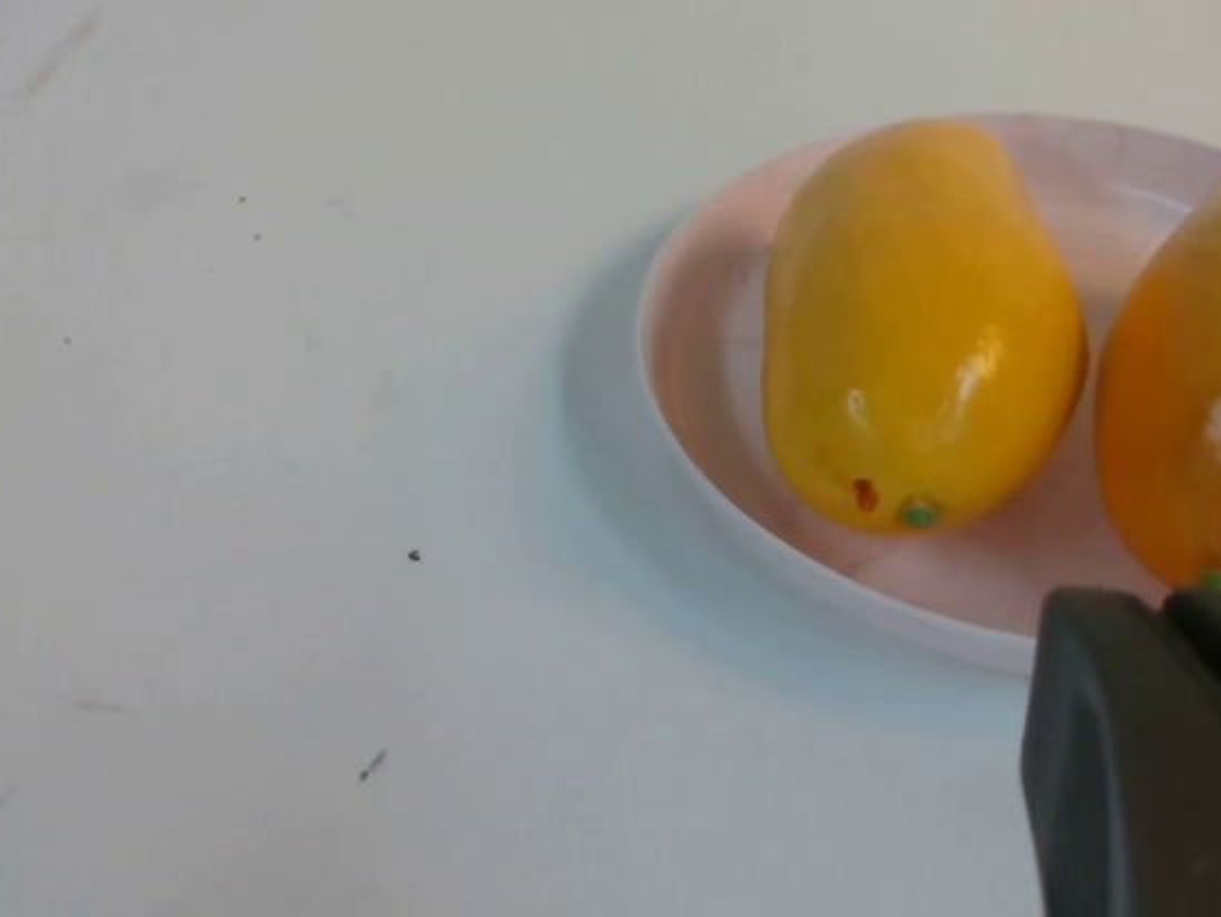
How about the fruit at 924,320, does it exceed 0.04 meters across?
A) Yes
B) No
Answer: A)
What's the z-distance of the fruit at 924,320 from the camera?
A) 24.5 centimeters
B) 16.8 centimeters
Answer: A)
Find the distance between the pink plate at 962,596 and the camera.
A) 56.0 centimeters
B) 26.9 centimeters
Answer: B)
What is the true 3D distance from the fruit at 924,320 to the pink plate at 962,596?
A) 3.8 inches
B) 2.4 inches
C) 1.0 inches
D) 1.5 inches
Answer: B)
